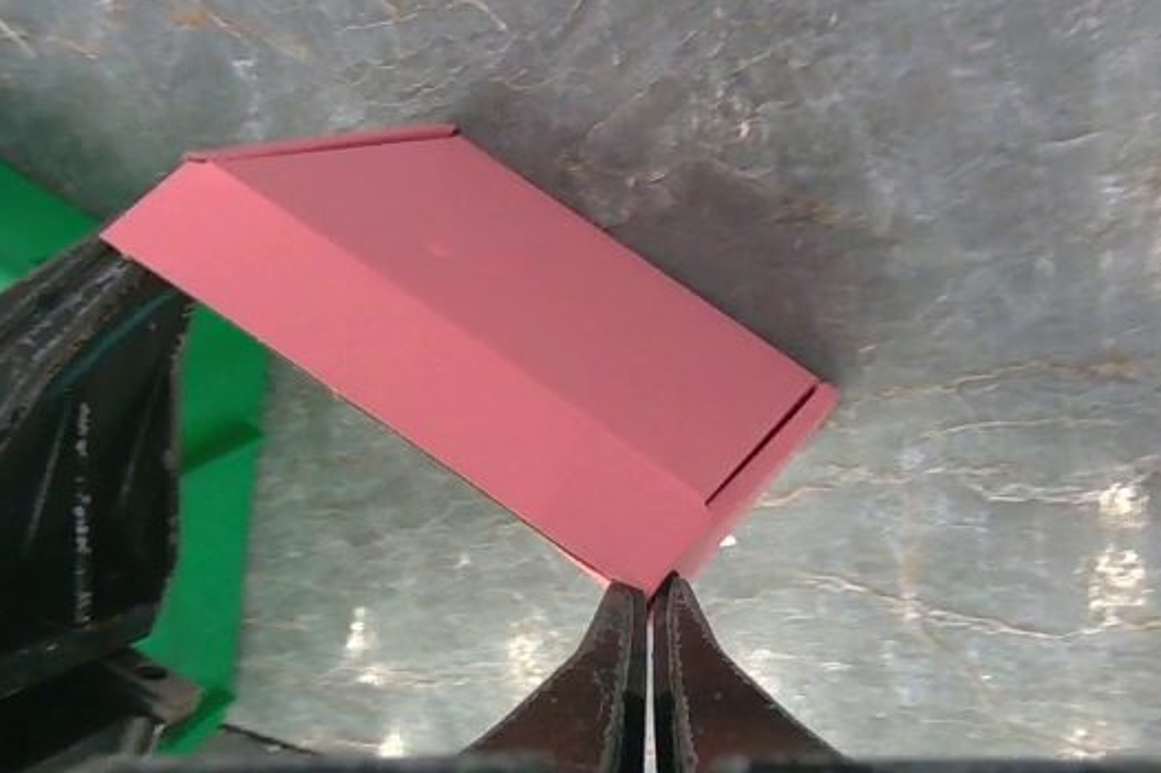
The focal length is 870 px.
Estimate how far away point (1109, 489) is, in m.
0.202
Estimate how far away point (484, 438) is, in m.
0.158
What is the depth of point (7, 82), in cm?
28.9
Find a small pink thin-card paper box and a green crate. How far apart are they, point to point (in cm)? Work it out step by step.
Small pink thin-card paper box: at (391, 259), depth ≈ 16.8 cm
Green crate: at (14, 224), depth ≈ 26.2 cm
Difference across the image ≈ 15.0 cm
Depth difference = 26.2 - 16.8 = 9.4 cm
Distance = sqrt(difference across the image^2 + depth difference^2) = sqrt(15.0^2 + 9.4^2) = 17.7 cm
